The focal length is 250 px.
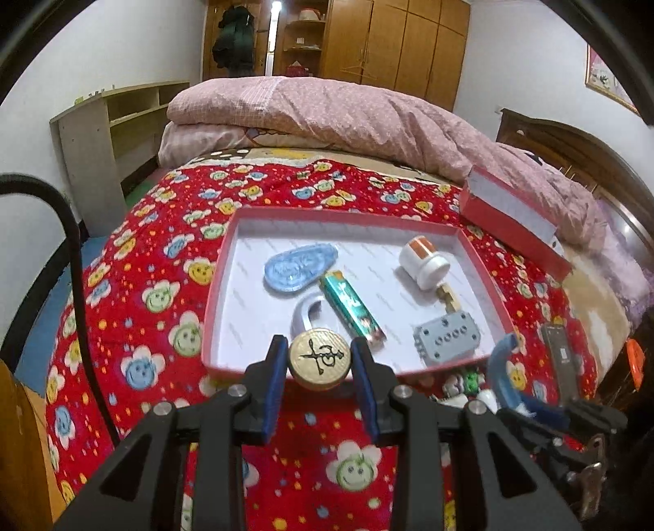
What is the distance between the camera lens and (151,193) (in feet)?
1.247

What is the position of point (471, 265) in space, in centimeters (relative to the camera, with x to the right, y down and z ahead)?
(19.1, -1.7, 26.5)

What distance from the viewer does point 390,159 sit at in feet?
2.087

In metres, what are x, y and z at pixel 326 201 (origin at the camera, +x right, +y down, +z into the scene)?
(0.015, -0.114, 0.353)

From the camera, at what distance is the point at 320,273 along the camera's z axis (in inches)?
9.33

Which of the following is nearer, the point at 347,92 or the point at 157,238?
the point at 157,238

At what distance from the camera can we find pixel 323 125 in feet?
1.857

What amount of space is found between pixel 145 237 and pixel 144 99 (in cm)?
143.7

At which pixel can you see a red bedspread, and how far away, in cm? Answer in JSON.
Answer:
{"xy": [155, 311], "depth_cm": 19.0}

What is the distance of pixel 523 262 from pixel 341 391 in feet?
1.347

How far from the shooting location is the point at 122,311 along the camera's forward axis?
182mm

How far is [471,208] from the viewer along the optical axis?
1.217 ft

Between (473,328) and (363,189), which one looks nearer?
(473,328)

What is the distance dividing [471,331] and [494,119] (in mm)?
2620

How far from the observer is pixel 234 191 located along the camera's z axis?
361 millimetres

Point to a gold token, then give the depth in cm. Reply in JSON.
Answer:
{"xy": [320, 360], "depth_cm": 11.1}

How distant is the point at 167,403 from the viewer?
0.222ft

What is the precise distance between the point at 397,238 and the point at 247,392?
0.259 m
